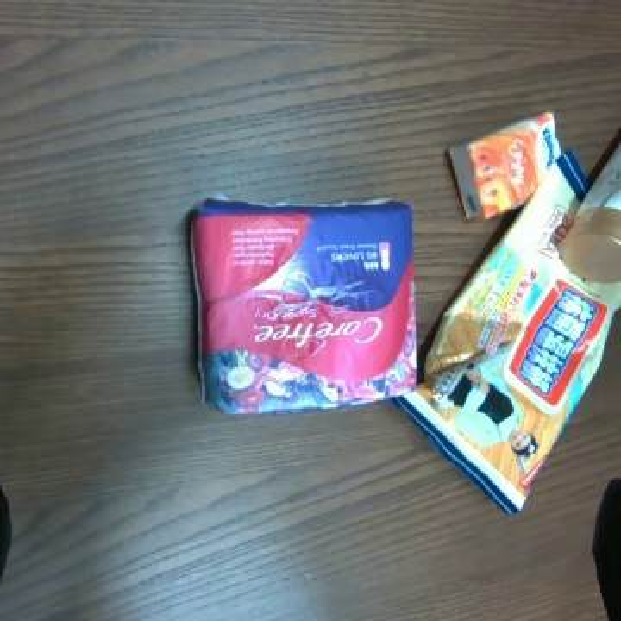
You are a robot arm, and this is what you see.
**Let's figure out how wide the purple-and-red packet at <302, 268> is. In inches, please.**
5.0

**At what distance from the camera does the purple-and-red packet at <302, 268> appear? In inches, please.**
12.5

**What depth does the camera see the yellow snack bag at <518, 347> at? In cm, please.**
38.7

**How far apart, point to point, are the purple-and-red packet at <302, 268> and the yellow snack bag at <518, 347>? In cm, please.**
17.3

